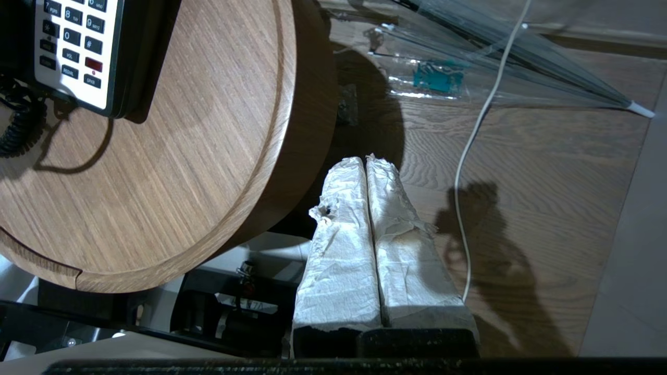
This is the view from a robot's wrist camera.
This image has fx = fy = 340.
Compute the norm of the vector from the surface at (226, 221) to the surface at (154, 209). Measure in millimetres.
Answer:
~74 mm
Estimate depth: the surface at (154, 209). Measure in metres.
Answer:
~0.296 m
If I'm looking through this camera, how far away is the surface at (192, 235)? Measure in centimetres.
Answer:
~28.9 cm
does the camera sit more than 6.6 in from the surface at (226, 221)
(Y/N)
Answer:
Y
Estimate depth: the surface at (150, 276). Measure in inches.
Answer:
~11.6 in
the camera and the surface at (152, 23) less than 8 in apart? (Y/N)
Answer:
N
